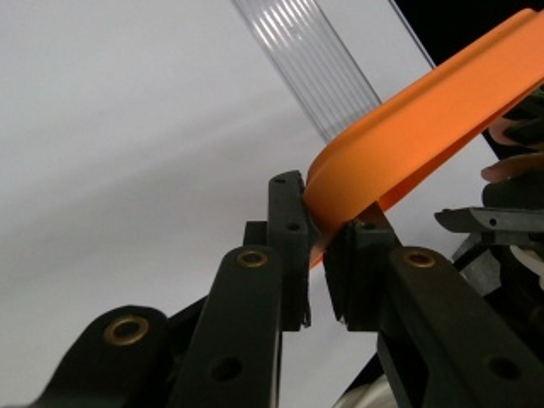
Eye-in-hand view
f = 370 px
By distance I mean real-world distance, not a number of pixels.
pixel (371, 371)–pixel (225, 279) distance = 0.302 metres.
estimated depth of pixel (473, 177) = 0.433 metres.
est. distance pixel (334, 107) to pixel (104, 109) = 0.203 metres.
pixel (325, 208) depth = 0.090 metres.
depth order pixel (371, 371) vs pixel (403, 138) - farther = Pixel (371, 371).
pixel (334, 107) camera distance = 0.356 metres.
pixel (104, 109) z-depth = 0.256 metres.
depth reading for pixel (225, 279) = 0.068 metres.
